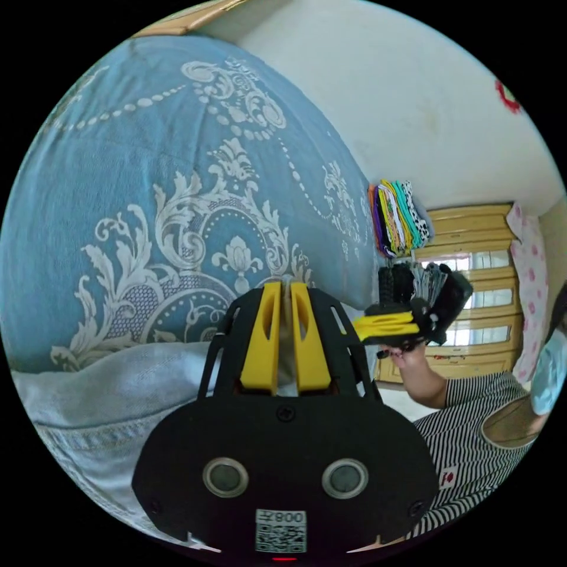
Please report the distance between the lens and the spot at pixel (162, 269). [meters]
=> 0.122 meters.
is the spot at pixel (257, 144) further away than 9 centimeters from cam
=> Yes.
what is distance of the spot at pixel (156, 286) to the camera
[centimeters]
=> 11.8 centimeters.
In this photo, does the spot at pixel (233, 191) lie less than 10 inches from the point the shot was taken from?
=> Yes.
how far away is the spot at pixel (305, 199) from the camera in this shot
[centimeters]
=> 31.1 centimeters.
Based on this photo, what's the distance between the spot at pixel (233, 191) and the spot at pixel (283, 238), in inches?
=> 4.1 inches.
